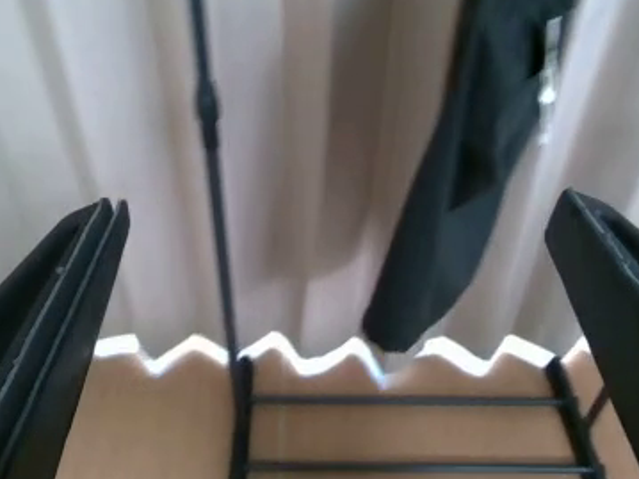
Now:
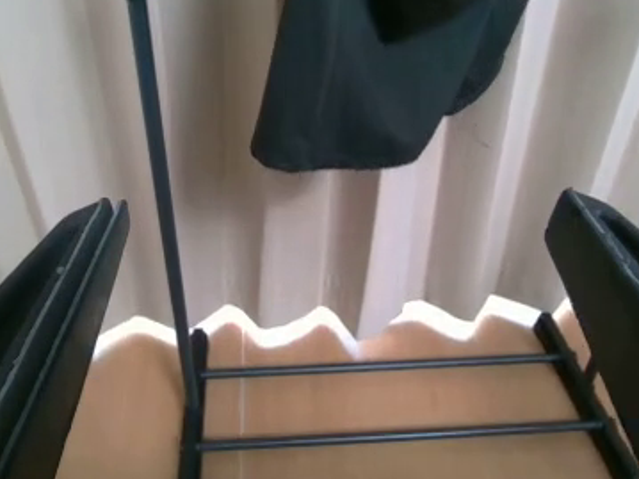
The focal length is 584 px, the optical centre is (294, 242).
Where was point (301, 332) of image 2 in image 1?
[335, 361]
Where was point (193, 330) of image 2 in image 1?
[241, 354]
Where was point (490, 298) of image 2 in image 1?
[507, 337]
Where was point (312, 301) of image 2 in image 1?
[347, 332]
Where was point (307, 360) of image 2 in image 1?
[339, 390]
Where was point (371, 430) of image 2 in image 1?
[391, 460]
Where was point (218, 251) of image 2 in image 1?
[266, 296]
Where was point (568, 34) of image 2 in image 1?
[590, 138]
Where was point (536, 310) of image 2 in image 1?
[548, 353]
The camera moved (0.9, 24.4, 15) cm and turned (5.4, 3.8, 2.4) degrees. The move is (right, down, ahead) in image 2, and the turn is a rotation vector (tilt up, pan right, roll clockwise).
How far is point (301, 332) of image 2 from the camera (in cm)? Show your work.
Match in image 1: (335, 361)
Lens distortion: small
Without the rotation = (335, 361) rotated by (-5.4, -3.8, -2.4) degrees = (303, 418)
Disparity in y = 418 - 332 = 86 px
Pixels from centre = 418 - 242 = 176 px
Depth = (focal length · move down - pixels from centre · move ahead) / disparity = (584 · 24.4 - 176 · 15) / 86 = (14249.6 - 2640) / 86 = 11609.6 / 86 = 135.0 cm
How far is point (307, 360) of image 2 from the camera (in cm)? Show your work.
Match in image 1: (339, 390)
Lens distortion: small
Without the rotation = (339, 390) rotated by (-5.4, -3.8, -2.4) degrees = (308, 448)
Disparity in y = 448 - 360 = 88 px
Pixels from centre = 448 - 242 = 206 px
Depth = (focal length · move down - pixels from centre · move ahead) / disparity = (584 · 24.4 - 206 · 15) / 88 = (14249.6 - 3090) / 88 = 11159.6 / 88 = 126.8 cm
